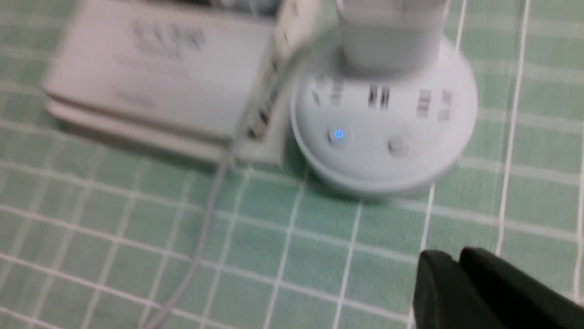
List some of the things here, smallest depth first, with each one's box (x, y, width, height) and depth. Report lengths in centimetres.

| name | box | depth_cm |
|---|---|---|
| white cup | [336, 0, 113, 71] | 26.9 |
| white round electronic device | [291, 37, 187, 160] | 29.7 |

